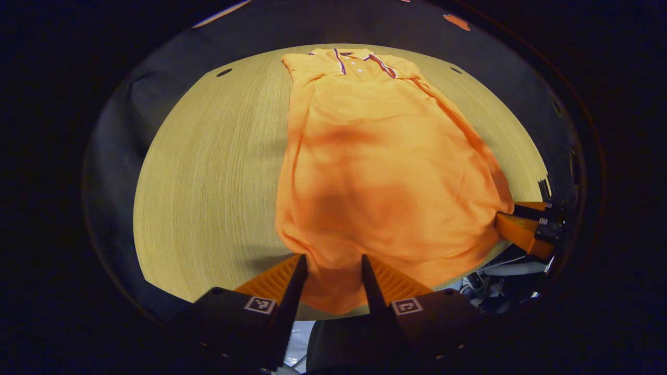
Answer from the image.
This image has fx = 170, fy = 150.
distance from camera to the point at 388,75 (metres): 0.24
the point at 455,112 ↔ the point at 318,227 distance (metres): 0.28
the point at 318,227/the point at 423,299 farther from lens: point at 318,227
the point at 303,171 observed depth (metres): 0.17
the point at 391,122 distance to camera (metres): 0.18
estimated depth of the point at 455,112 (metres): 0.19
